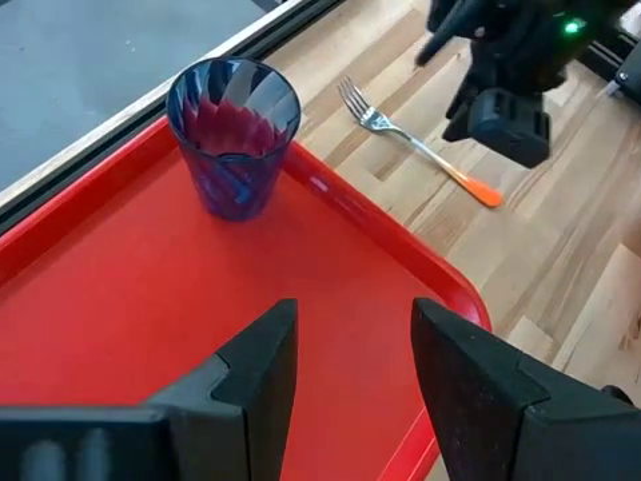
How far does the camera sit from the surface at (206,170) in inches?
Approximately 11.9 inches
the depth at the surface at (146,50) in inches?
Approximately 59.1 inches
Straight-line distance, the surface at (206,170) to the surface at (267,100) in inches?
Approximately 2.8 inches
